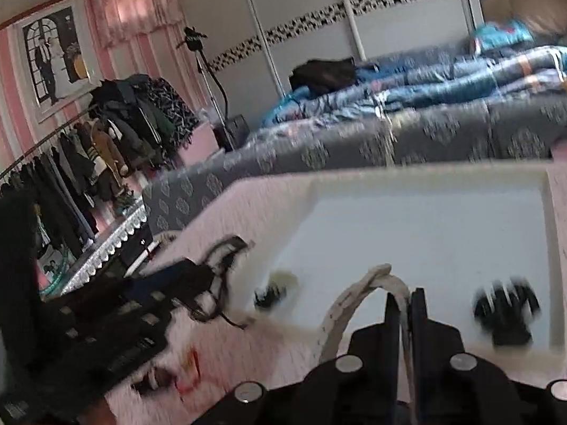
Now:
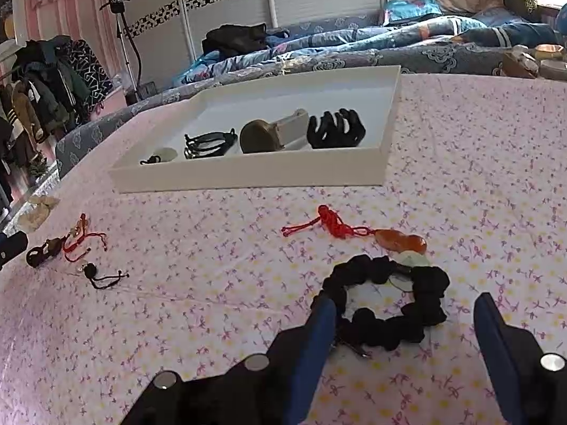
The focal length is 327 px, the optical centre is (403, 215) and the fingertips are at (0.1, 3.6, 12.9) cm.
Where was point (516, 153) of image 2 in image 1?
out of view
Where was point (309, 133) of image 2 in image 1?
[478, 314]
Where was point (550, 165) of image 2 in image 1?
out of view
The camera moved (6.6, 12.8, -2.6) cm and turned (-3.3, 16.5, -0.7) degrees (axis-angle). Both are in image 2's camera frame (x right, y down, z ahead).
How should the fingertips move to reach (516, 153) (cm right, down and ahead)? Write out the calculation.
Match in image 1: out of view, so can't triangulate
Estimated depth ~ 28.8 cm
Right of the camera ~ 10.5 cm
Down from the camera ~ -5.7 cm
Offset = (right, down, depth) - fingertips = (10.5, -5.7, 28.8) - (0.1, 3.6, 12.9) = (10.4, -9.3, 15.9) cm
Between the fingers? no
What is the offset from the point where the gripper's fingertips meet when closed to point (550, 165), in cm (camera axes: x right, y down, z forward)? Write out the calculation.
Match in image 1: out of view, so can't triangulate
Estimated depth ~ 27.0 cm
Right of the camera ~ 13.2 cm
Down from the camera ~ -4.5 cm
Offset = (right, down, depth) - fingertips = (13.2, -4.5, 27.0) - (0.1, 3.6, 12.9) = (13.1, -8.1, 14.1) cm
Between the fingers? no
